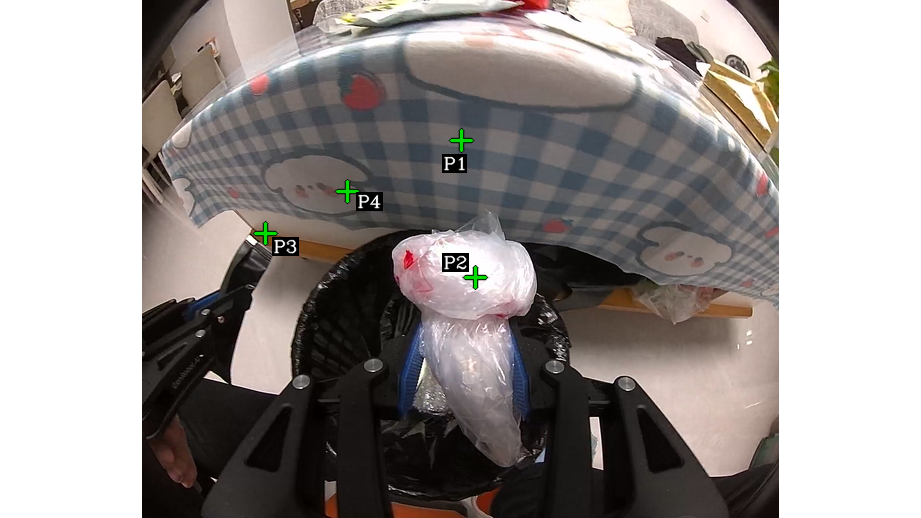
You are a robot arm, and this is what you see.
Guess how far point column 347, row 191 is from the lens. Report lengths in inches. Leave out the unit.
6.6
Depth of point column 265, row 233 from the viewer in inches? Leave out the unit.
14.2
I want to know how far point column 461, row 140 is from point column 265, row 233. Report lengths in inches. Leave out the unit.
18.2
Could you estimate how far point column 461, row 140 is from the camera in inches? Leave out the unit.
4.6
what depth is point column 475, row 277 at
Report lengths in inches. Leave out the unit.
3.5
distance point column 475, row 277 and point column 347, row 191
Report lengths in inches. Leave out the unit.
5.4
